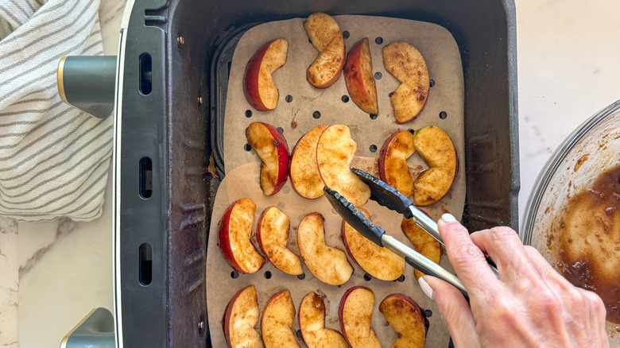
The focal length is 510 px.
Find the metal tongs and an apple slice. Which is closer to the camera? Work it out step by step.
Metal tongs: at (389, 241), depth ≈ 34.3 cm
Apple slice: at (408, 79), depth ≈ 43.3 cm
Compare the depths: 34.3 < 43.3
Answer: metal tongs
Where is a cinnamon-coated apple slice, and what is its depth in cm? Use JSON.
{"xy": [340, 164], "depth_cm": 42.2}
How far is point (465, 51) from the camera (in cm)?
43.1
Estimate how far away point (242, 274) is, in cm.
42.8
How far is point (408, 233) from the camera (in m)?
0.43
